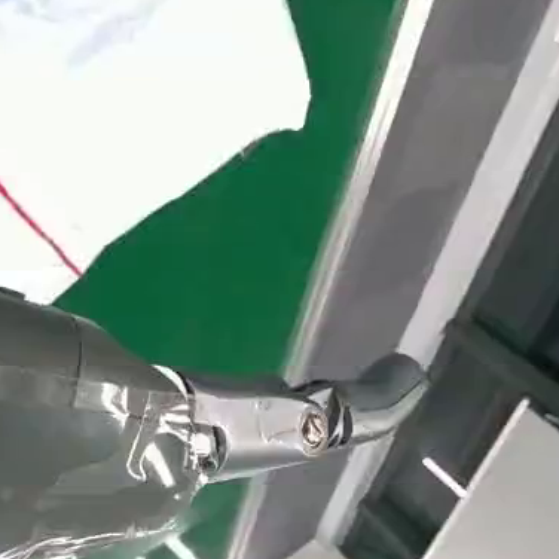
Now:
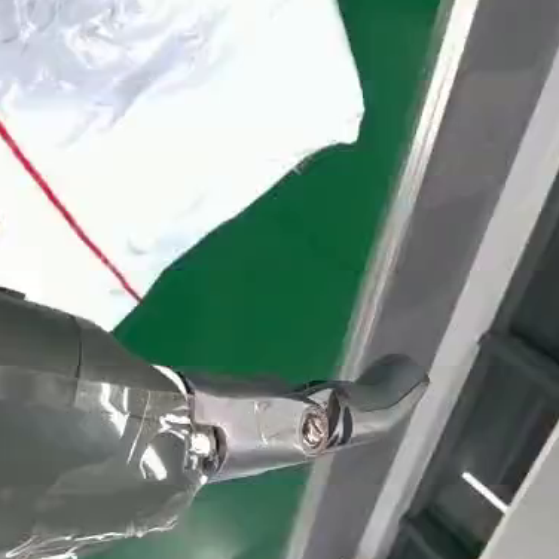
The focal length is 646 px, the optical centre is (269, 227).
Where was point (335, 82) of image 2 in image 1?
[279, 70]
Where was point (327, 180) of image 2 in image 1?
[273, 165]
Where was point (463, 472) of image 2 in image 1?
[423, 458]
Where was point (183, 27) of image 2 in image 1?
[122, 9]
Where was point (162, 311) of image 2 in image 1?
[104, 286]
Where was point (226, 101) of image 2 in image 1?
[167, 84]
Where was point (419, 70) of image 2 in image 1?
[374, 61]
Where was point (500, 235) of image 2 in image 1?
[469, 227]
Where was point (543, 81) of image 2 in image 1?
[518, 76]
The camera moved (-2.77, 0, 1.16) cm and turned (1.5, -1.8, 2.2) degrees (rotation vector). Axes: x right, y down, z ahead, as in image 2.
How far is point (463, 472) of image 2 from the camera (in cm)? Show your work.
Same point in image 1: (423, 458)
Lens distortion: small
With the camera's turn undone = (423, 458) rotated by (-1.5, 1.8, -2.2) degrees = (456, 473)
Disparity in x = 456 - 463 = -7 px, too small to triangulate
Depth by eye ≈ 331.2 cm
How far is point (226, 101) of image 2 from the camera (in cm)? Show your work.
Same point in image 1: (167, 84)
Lens distortion: small
With the camera's turn undone = (167, 84) rotated by (-1.5, 1.8, -2.2) degrees = (183, 106)
Disparity in x = 183 - 226 = -43 px
Pixels from centre = 183 - 269 = -86 px
Depth = (focal length · move right - pixels from centre · move ahead) / disparity = (646 · (-2.77) - (-86) · 1.16) / (-43) = (-1789.42 - (-99.76)) / (-43) = -1689.66 / (-43) = 39.3 cm
